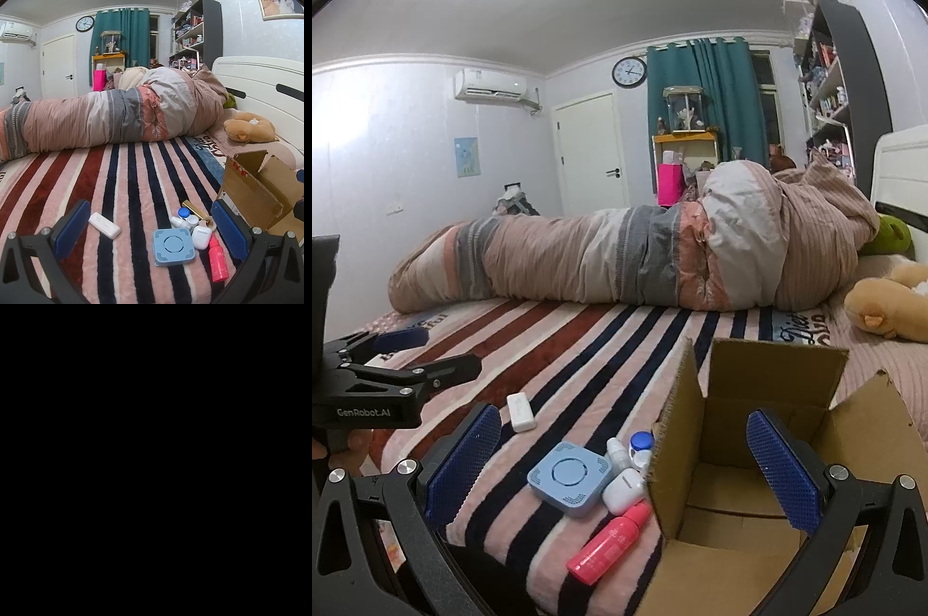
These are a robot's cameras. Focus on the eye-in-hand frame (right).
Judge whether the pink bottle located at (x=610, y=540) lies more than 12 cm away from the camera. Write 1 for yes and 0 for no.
1

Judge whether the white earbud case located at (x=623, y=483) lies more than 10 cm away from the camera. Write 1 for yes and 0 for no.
1

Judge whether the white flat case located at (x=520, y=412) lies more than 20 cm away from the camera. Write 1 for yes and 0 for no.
1

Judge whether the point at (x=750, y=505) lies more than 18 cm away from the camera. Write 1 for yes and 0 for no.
1

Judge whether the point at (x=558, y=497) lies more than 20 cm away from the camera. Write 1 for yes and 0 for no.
1

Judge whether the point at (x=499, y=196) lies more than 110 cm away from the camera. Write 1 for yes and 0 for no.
1

